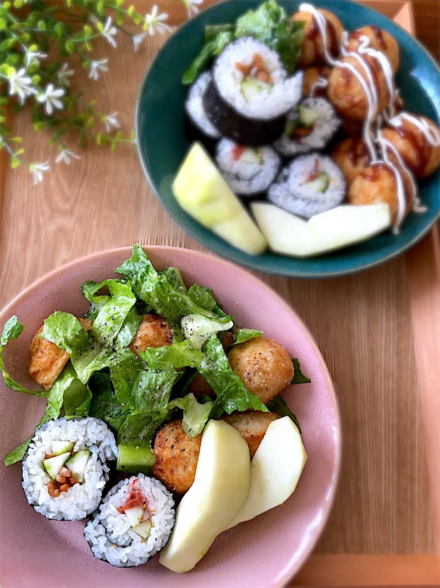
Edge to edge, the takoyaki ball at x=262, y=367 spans 3.3 cm.
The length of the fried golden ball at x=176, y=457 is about 3.6 cm.
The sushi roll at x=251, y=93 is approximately 5.5 cm in width.
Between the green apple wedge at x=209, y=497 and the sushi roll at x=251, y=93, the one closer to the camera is the green apple wedge.
